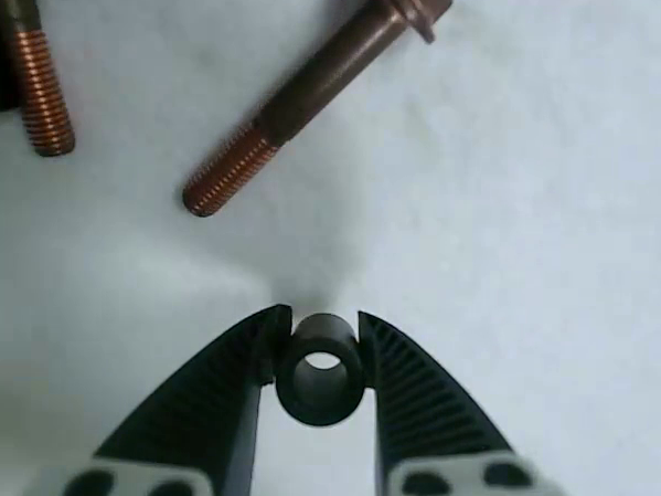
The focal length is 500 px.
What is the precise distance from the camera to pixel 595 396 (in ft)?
0.54

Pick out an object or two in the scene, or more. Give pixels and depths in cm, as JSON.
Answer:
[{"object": "black sleeve", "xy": [321, 371], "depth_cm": 12.7}]

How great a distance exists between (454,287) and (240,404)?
76 millimetres

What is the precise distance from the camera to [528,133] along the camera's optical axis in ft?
0.41

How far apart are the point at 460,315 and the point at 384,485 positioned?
8.0 cm

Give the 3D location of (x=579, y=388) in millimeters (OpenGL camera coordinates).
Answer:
(80, -45, -162)

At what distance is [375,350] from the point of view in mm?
114

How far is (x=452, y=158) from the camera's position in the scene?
12.8 centimetres

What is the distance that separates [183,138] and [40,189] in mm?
44

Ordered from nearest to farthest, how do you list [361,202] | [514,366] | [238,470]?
[238,470], [361,202], [514,366]

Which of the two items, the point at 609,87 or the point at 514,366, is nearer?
the point at 609,87

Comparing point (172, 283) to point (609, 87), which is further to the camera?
point (172, 283)

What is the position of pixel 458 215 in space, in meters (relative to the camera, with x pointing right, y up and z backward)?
(0.035, 0.009, -0.135)

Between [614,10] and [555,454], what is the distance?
0.465 feet

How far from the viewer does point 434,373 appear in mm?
106

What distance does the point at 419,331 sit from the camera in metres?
0.15

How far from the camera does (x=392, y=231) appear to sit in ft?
0.45

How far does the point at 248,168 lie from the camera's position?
0.12 m
